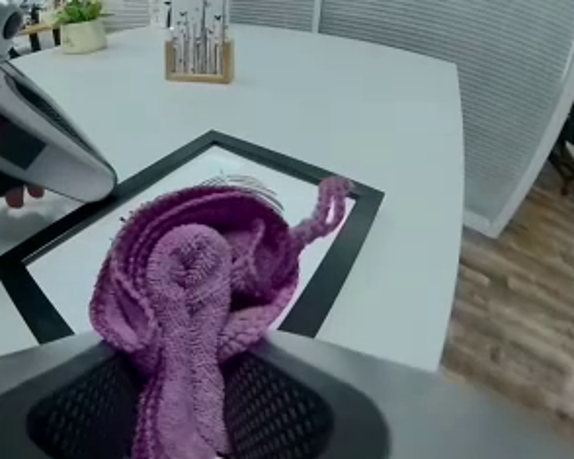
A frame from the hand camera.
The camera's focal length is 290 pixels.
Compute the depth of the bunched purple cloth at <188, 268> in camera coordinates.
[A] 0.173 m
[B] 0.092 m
B

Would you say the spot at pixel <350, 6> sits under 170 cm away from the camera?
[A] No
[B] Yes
B

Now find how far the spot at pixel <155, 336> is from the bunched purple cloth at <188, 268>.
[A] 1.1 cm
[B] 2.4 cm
B

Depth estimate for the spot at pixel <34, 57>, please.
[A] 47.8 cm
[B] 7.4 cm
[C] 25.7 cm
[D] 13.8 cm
A

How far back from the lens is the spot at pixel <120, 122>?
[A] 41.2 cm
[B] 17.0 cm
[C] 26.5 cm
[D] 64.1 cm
C

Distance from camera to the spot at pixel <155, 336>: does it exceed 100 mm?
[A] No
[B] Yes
A

